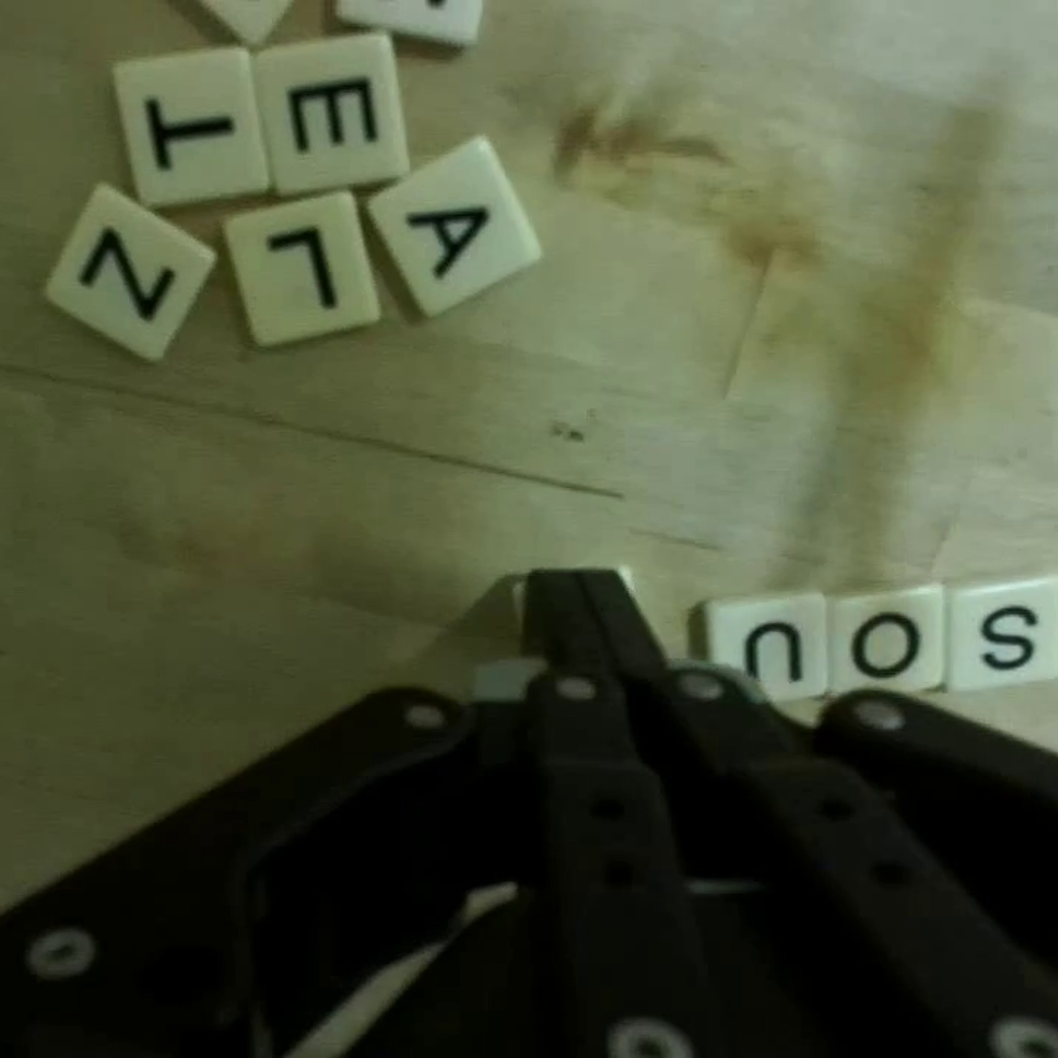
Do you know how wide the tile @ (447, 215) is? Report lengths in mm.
around 19 mm
